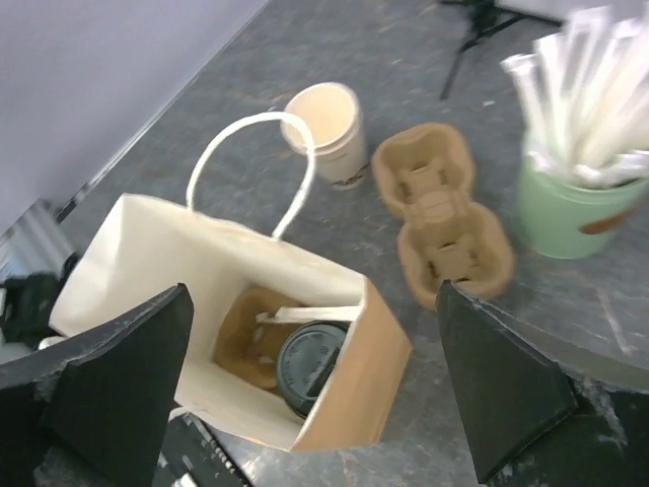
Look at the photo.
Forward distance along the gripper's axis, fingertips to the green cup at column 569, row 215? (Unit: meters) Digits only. 0.188
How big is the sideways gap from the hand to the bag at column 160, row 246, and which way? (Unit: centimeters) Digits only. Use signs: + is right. -13.8
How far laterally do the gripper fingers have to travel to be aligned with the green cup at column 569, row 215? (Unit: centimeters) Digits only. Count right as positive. 22.9
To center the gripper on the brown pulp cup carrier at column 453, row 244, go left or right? right
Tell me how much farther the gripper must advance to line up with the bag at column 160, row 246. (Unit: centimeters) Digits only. 16.2
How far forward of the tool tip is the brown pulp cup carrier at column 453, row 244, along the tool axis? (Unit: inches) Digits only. 9.1
